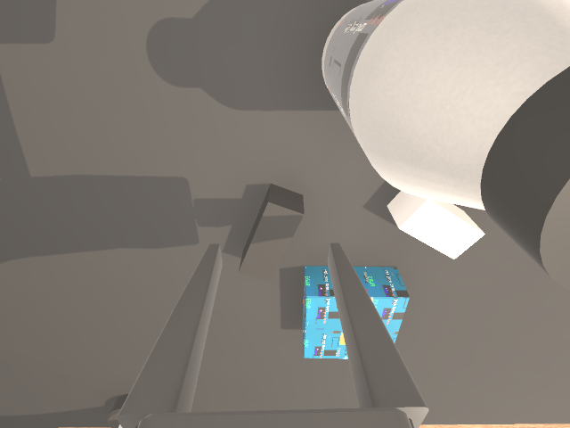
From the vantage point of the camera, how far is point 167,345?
106 millimetres

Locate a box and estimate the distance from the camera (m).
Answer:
[325,312], 0.226 m

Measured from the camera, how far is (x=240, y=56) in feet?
0.534

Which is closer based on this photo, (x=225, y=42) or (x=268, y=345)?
(x=225, y=42)

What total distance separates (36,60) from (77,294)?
0.658ft

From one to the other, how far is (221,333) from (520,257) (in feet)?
0.910

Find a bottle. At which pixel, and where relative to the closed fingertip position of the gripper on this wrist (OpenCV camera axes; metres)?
(456, 104), offset (0.035, -0.041, -0.116)

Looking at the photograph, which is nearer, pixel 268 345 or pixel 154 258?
pixel 154 258

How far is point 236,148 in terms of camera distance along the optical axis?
0.629 feet

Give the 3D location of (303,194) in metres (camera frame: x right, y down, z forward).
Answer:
(0.013, -0.014, 0.209)

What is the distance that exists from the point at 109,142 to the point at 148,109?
38 millimetres

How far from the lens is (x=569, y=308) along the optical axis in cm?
26.8

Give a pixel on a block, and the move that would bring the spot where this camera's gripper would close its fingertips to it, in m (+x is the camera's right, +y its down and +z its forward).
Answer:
(272,232), offset (-0.003, -0.010, 0.031)

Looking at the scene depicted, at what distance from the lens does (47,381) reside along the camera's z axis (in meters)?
0.356

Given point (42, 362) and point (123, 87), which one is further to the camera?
point (42, 362)

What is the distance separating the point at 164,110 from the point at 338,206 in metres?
0.132

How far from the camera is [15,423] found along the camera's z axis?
422mm

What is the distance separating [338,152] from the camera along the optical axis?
192mm

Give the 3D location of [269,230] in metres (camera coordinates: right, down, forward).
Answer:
(-0.010, 0.011, 0.195)

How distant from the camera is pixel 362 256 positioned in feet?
0.785
